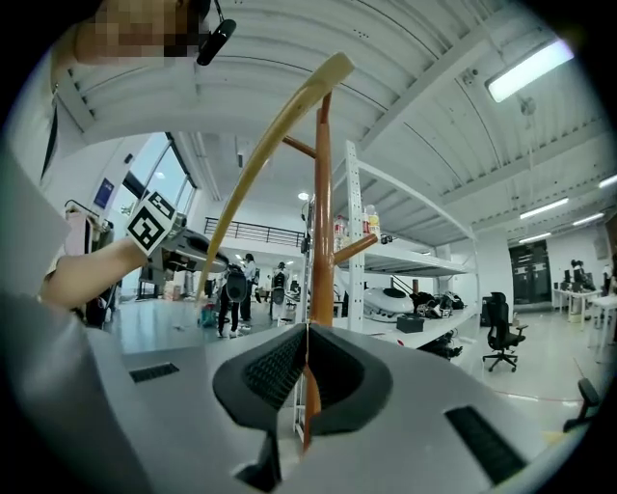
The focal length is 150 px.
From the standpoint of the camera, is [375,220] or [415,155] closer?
[375,220]

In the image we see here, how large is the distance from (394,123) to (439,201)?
2.33 meters

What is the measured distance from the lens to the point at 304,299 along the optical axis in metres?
1.00

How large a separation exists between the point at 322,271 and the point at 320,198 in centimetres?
11.5

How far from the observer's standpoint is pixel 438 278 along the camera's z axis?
1.67 m

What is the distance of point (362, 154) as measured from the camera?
1.47 metres

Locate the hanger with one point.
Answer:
(261, 154)

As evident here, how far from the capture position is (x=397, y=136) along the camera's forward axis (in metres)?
1.31

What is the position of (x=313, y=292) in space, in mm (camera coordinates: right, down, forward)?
(7, 58, 187)

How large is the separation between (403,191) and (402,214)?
1.294 feet

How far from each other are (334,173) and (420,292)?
51.44 inches

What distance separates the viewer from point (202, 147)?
10.541 ft

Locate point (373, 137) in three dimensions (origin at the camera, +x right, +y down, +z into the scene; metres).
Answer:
(0.687, -1.181, 1.248)

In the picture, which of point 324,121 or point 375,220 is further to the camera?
point 375,220

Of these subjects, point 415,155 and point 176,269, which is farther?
point 415,155

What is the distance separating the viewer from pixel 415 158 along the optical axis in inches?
61.44

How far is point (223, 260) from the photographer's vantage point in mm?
277

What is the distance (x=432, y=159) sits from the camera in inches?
58.59
